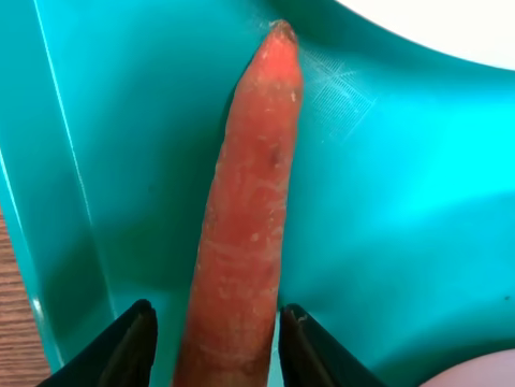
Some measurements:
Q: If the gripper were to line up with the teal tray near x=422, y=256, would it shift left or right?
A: right
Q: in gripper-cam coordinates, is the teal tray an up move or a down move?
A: up
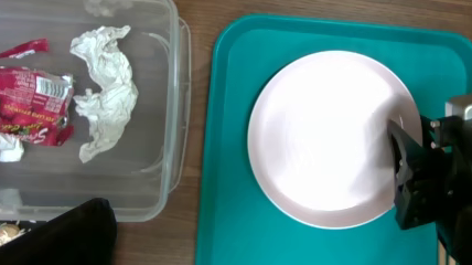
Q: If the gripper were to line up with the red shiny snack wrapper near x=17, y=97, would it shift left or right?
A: left
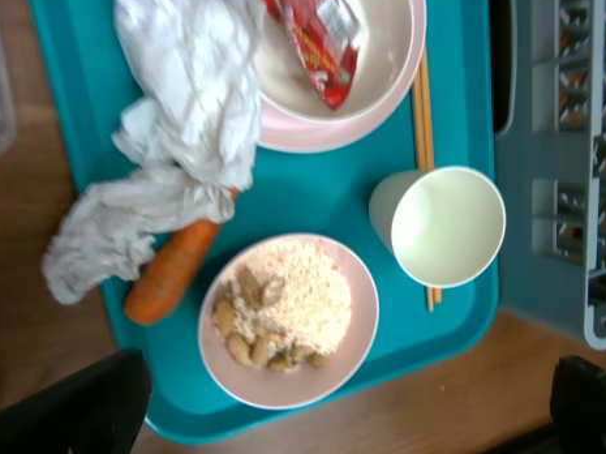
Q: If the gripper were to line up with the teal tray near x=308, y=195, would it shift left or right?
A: left
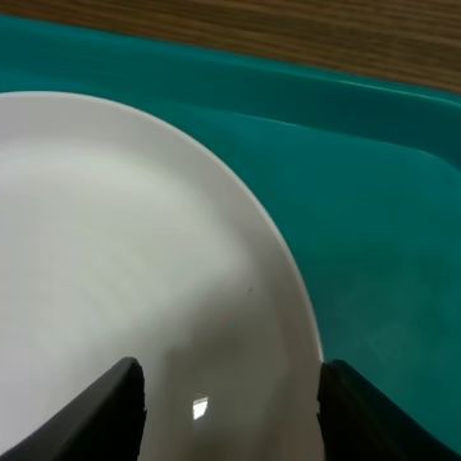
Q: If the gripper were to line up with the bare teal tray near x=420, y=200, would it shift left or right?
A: right
